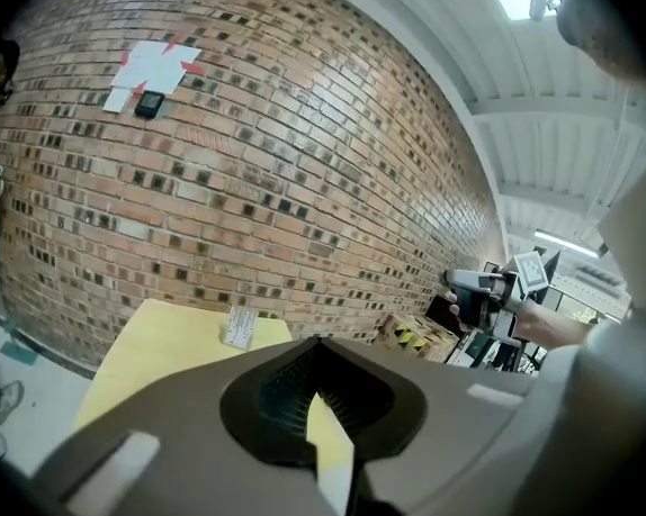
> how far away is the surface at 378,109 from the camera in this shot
0.633 m.
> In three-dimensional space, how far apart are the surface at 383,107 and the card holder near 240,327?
1.120 m.
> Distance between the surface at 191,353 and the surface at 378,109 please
1.211 m.
